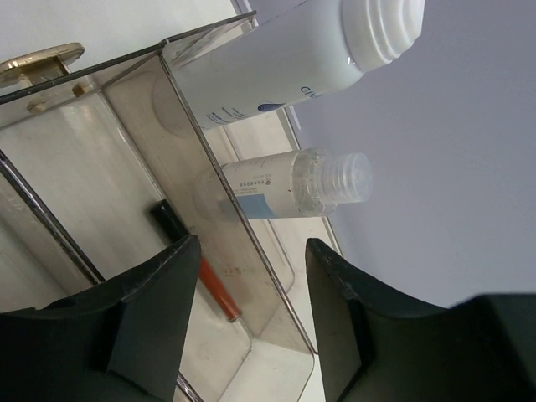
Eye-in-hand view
**Question:** Does the white bottle near (285, 63) fall short of being as far from the camera as the red lip tube near (213, 286)?
**Answer:** Yes

**Question:** After a quarter turn clockwise of the image, which of the white bottle near (285, 63) or the red lip tube near (213, 286) lies closer to the right edge?
**Answer:** The white bottle

